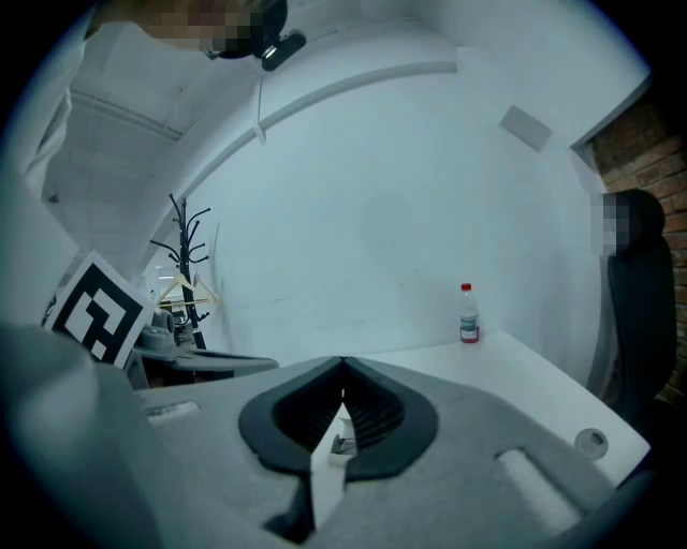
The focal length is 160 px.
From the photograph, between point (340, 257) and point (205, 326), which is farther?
point (205, 326)

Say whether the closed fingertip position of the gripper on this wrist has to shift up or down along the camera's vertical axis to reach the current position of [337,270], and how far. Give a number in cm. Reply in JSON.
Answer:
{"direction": "up", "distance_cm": 6.2}

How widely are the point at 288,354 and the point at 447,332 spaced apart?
74.4cm

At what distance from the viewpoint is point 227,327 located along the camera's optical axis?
917 millimetres

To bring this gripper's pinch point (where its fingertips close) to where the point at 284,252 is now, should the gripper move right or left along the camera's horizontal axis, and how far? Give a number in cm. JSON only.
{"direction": "left", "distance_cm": 28.3}

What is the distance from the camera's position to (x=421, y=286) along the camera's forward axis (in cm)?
57.5

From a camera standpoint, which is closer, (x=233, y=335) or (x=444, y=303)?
(x=444, y=303)

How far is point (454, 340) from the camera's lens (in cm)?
52.9

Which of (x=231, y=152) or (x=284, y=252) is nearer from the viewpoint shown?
(x=284, y=252)

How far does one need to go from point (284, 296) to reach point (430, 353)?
674 millimetres

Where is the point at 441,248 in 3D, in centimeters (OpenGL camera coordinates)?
(36.1, 9.2, -55.0)

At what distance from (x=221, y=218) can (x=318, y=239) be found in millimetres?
794

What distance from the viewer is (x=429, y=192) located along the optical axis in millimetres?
556

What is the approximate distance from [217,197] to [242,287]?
0.734m

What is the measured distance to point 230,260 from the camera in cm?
88.5

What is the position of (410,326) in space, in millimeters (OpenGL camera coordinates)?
(254, -209, -586)

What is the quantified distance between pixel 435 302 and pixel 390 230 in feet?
1.078

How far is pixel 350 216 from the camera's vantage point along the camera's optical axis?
0.652 m

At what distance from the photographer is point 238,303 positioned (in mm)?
866

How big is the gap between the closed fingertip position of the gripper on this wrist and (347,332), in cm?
59.3

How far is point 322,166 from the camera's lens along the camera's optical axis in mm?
688

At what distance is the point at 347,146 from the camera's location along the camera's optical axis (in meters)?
0.651

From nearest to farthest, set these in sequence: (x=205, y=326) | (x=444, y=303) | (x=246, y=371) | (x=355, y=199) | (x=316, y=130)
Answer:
(x=246, y=371) < (x=444, y=303) < (x=355, y=199) < (x=316, y=130) < (x=205, y=326)

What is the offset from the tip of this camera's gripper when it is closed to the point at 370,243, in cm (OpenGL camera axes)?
(10.9, 16.8, -52.3)

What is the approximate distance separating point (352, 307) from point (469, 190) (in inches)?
26.56

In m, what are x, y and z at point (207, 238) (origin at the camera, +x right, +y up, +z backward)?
(-1.022, 0.255, -0.980)

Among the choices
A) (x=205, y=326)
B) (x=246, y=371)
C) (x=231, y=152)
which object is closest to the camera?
(x=246, y=371)
